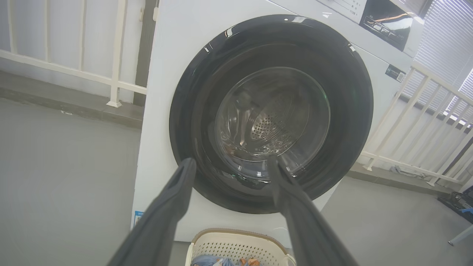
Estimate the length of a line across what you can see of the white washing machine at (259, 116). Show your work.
Real span: about 50.4 cm
Opposite edges: (146, 103), (369, 130)
Span in the image = sqrt((369 - 146)^2 + (130 - 103)^2) = 225 px
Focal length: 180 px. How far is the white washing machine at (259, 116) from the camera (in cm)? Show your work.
Depth = focal length * real span / span in the image = 180 * 50.4 / 225 = 40.3 cm
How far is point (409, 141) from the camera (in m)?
1.504
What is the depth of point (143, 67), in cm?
106.4
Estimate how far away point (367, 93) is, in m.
0.383
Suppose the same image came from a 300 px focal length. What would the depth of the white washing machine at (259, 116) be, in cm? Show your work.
Depth = focal length * real span / span in the image = 300 * 50.4 / 225 = 67.2 cm
